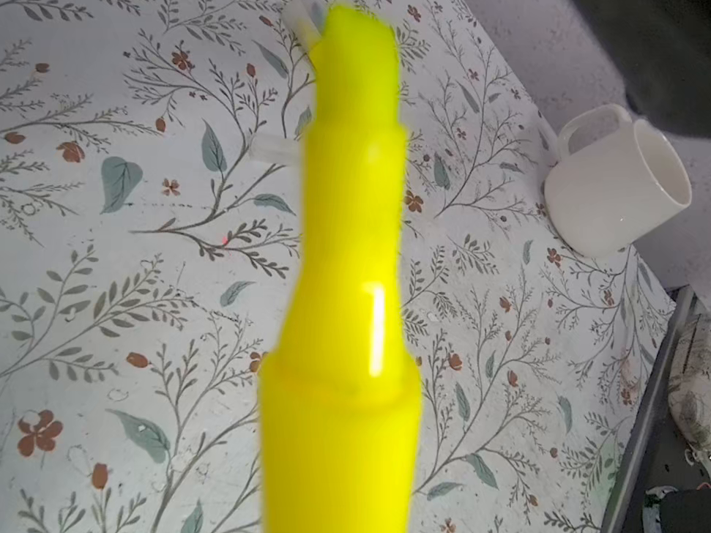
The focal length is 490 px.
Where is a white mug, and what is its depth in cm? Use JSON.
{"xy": [617, 180], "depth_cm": 41.5}
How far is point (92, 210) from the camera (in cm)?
23.5
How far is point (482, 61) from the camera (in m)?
0.48
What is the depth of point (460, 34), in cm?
47.2
